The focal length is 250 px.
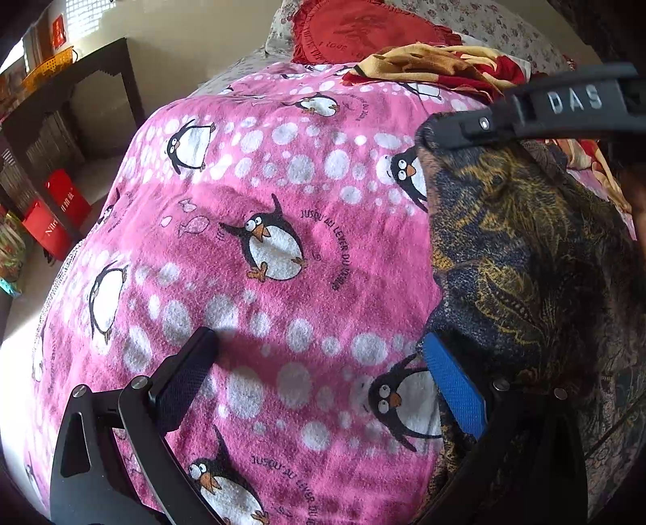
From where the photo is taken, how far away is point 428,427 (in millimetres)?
99

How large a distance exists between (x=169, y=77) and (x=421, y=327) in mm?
1523

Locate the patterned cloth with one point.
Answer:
(525,242)

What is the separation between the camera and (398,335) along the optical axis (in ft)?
0.39

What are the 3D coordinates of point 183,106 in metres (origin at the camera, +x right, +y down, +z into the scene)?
(-0.134, -0.155, 0.180)

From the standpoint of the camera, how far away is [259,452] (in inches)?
3.43

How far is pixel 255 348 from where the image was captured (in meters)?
0.11

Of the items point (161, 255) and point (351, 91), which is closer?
point (161, 255)

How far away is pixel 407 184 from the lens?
0.15m

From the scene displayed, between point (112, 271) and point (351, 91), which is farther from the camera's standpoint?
point (351, 91)

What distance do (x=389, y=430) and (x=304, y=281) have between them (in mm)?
88

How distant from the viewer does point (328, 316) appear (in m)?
0.12

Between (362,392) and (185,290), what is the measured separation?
9.9 centimetres

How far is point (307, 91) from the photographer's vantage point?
0.752 feet

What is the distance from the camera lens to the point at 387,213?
5.81 inches

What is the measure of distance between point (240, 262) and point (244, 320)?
31 millimetres

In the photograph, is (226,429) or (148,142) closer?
(226,429)

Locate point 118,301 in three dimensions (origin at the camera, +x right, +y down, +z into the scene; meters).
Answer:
(-0.112, 0.021, 0.104)
